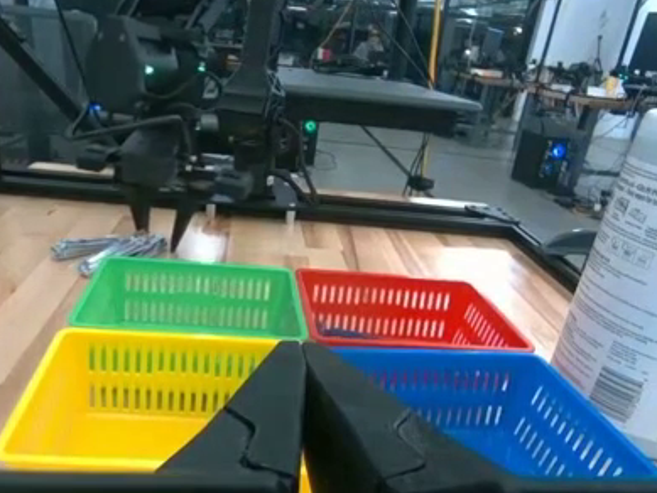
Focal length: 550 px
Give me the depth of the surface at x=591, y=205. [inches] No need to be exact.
172 inches.
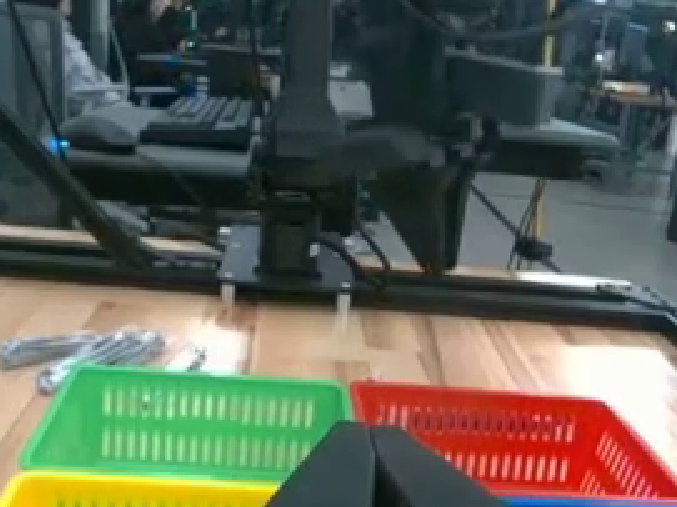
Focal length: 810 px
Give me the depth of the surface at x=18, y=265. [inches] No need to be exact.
29 inches.
